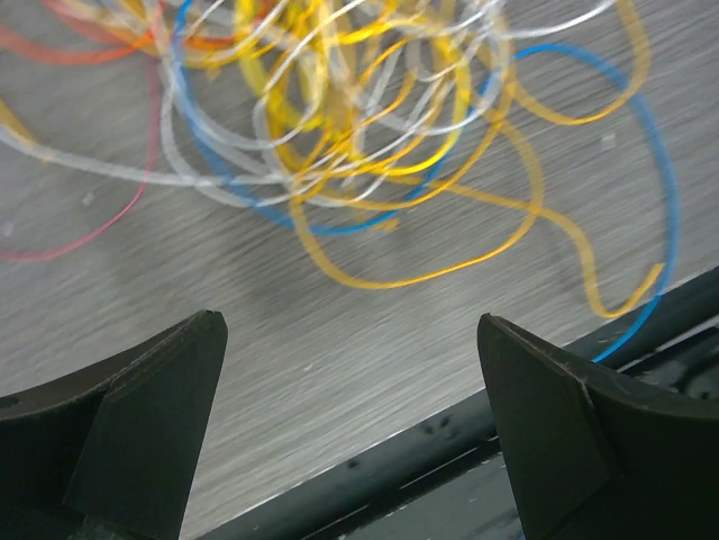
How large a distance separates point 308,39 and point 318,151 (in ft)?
0.14

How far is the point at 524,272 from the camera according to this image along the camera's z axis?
0.23 metres

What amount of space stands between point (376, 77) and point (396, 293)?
0.10 metres

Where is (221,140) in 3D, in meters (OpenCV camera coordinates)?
(-0.060, -0.057, 0.190)

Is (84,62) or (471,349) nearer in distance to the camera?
(84,62)

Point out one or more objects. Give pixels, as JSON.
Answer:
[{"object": "cables", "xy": [371, 113]}]

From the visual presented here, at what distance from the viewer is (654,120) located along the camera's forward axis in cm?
23.0

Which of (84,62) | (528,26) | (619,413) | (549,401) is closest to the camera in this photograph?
(619,413)

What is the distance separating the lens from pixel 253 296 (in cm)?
20.9

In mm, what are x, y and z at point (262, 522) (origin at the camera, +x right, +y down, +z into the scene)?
(-54, 138, 242)

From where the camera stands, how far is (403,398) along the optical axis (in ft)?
0.77

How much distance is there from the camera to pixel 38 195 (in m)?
0.18

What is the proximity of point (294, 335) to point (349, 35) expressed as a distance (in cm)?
13.5

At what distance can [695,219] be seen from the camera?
247 mm

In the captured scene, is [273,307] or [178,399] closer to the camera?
[178,399]

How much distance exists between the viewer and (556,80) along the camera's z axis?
216 mm

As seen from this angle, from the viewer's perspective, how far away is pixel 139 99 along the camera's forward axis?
0.601 ft

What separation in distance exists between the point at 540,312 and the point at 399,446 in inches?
4.38
